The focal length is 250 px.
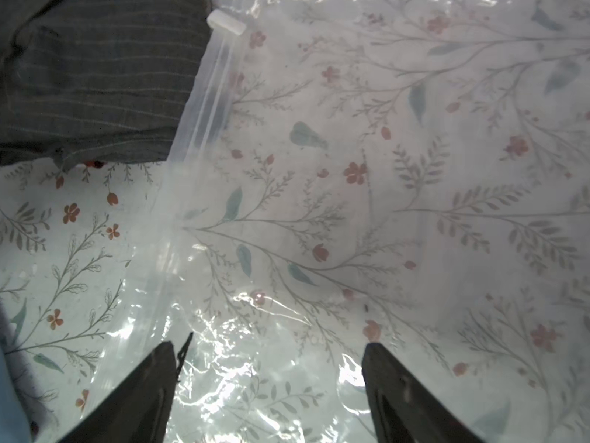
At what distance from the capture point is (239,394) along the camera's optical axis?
164mm

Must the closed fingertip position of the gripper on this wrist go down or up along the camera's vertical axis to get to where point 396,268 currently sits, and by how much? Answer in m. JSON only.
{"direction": "up", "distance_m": 0.020}

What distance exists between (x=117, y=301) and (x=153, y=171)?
0.101 m

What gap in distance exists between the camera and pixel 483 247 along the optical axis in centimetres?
17.6

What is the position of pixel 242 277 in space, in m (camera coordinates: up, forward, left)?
(-0.038, 0.178, 0.039)

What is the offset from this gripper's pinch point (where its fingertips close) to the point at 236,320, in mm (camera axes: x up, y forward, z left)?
(-16, 78, 32)

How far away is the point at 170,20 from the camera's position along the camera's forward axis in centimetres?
18.7

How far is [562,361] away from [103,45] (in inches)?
14.14

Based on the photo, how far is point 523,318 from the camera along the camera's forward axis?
0.548 ft

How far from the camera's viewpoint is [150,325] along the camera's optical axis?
17.5 cm

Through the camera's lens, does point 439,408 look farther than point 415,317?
No

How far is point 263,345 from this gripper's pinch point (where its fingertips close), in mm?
81

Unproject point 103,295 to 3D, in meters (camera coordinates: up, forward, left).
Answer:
(-0.054, 0.180, 0.151)

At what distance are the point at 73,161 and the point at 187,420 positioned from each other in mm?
180

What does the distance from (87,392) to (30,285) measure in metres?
0.096

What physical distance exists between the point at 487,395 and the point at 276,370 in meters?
0.126

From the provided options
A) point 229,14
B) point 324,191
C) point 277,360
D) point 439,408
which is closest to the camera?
point 439,408

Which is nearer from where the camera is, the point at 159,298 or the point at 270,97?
the point at 159,298

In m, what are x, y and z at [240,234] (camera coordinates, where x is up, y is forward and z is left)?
(-0.009, 0.184, 0.042)

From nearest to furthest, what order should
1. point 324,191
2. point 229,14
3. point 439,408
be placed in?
point 439,408 < point 324,191 < point 229,14

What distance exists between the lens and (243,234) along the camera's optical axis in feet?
0.604

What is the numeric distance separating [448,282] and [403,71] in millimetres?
151

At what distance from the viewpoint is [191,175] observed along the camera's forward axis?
195 mm

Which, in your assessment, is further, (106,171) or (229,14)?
(229,14)

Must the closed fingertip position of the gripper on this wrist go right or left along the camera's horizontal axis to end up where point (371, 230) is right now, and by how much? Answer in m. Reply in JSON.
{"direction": "right", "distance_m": 0.062}

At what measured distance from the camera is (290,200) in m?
0.188

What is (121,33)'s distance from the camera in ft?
0.569
